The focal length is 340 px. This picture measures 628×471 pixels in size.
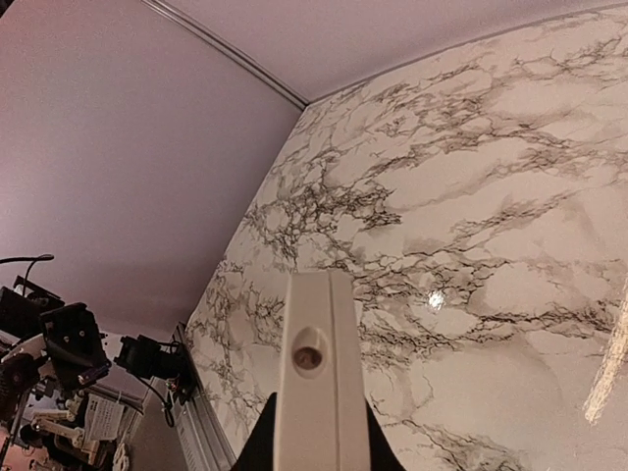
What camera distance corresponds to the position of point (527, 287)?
224 millimetres

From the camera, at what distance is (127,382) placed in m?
0.819

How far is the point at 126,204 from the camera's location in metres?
0.782

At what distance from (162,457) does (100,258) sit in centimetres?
50.9

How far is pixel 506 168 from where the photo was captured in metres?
0.290

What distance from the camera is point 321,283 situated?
7.4cm

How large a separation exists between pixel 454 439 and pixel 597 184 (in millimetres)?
232

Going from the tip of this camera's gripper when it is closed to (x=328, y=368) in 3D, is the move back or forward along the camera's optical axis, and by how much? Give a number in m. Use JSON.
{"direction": "back", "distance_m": 0.036}

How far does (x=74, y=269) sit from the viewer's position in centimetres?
72.8

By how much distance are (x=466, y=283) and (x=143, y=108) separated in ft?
2.775

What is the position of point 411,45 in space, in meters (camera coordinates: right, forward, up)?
(0.198, 0.548, 0.352)

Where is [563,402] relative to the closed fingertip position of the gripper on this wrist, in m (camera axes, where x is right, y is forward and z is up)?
(0.168, 0.065, -0.061)

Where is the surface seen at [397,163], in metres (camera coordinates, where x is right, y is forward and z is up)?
(0.124, 0.441, 0.095)

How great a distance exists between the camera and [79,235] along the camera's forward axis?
0.730 metres

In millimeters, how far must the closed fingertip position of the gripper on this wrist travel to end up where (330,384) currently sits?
46

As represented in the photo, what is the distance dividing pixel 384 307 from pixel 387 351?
5.0cm

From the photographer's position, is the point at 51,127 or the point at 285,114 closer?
the point at 51,127

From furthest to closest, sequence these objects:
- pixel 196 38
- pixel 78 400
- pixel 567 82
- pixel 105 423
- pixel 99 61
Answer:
pixel 78 400, pixel 105 423, pixel 196 38, pixel 99 61, pixel 567 82

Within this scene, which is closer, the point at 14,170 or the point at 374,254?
the point at 374,254

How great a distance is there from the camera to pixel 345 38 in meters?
0.621

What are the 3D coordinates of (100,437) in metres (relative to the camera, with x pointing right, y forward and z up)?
(-0.721, 0.884, -0.714)

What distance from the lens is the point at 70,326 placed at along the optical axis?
0.313 meters

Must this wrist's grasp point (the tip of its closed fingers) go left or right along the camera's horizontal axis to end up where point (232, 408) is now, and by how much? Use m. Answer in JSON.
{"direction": "left", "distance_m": 0.117}

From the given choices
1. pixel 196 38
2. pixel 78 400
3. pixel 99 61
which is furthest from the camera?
pixel 78 400

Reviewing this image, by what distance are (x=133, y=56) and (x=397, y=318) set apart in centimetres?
89.6

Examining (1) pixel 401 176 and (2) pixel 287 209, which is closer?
(1) pixel 401 176

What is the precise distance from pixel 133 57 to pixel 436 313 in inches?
36.24
